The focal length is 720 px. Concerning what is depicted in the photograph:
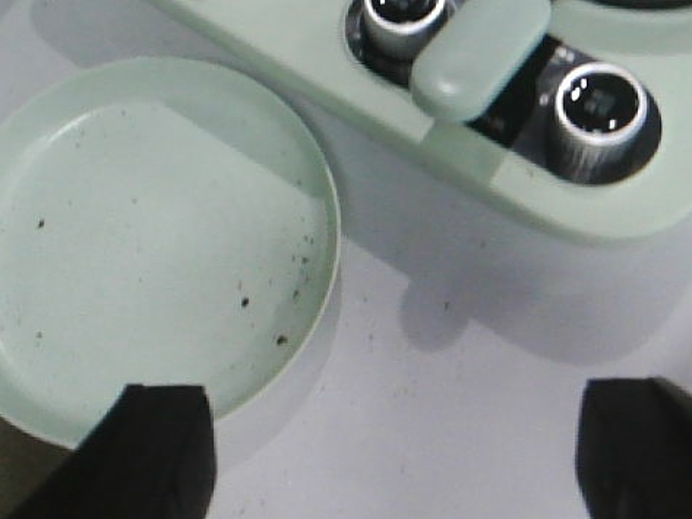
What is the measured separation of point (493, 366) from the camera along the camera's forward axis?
0.311 m

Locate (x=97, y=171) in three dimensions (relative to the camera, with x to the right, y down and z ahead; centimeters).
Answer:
(-12.1, -4.3, 35.8)

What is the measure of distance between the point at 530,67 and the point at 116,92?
203 mm

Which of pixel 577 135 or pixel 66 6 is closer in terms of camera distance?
pixel 577 135

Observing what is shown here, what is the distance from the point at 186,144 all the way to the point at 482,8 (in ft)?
0.542

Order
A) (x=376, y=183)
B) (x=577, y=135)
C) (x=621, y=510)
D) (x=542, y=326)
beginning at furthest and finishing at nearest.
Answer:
1. (x=376, y=183)
2. (x=542, y=326)
3. (x=577, y=135)
4. (x=621, y=510)

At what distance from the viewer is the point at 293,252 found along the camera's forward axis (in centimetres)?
33.2

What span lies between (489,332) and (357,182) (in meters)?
0.093

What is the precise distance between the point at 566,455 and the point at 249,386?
0.138 m

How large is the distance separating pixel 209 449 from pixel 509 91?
21.3 centimetres

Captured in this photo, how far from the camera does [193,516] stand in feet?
0.332

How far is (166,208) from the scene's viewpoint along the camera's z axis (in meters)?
0.348

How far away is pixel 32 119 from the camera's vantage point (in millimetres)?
356

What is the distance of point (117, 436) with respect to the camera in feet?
0.312

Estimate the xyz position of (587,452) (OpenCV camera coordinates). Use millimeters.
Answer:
(35, 28, 105)

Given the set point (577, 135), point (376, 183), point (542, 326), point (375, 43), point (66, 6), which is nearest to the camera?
point (577, 135)

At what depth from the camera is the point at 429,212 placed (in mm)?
332

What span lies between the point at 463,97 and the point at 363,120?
0.067 m

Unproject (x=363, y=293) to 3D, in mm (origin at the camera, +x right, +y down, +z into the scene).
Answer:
(8, 15, 327)

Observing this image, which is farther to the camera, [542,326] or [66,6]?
[66,6]

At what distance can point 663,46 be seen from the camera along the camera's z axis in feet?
0.910

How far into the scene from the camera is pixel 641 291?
0.311m

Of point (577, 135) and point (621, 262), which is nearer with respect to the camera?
point (577, 135)
